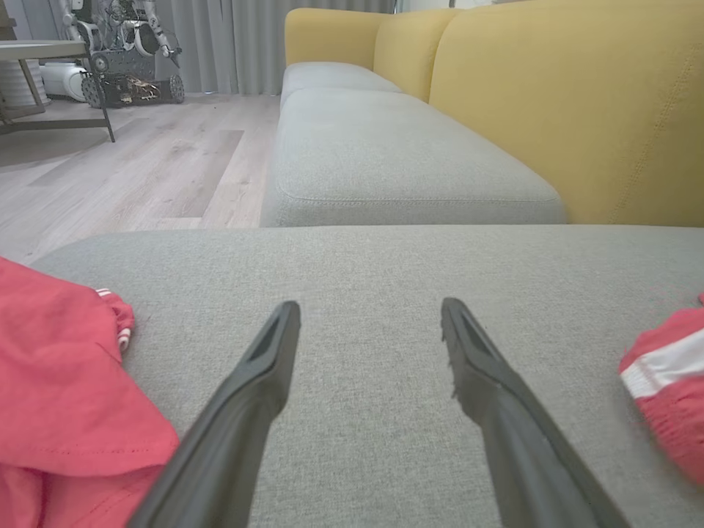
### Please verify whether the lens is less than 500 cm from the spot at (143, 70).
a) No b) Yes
b

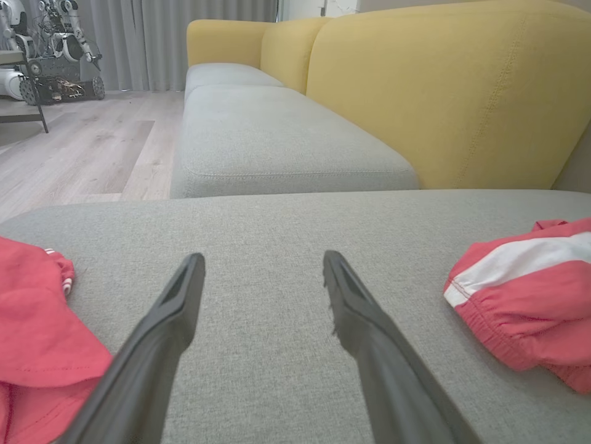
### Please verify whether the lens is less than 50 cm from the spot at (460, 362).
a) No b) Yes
b

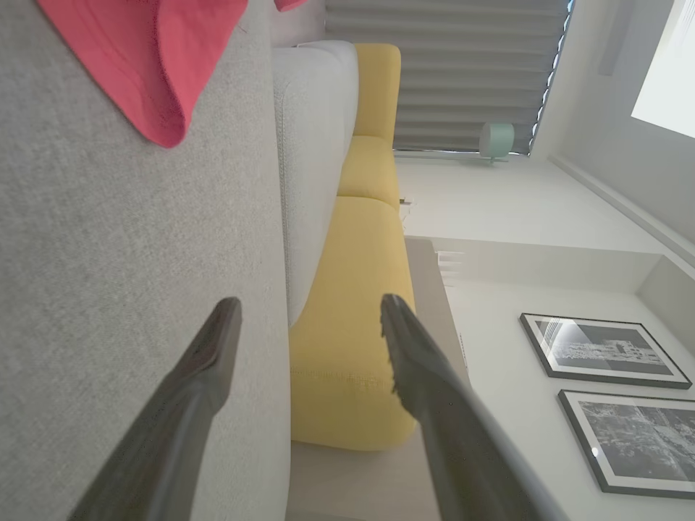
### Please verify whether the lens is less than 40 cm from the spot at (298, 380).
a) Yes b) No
b

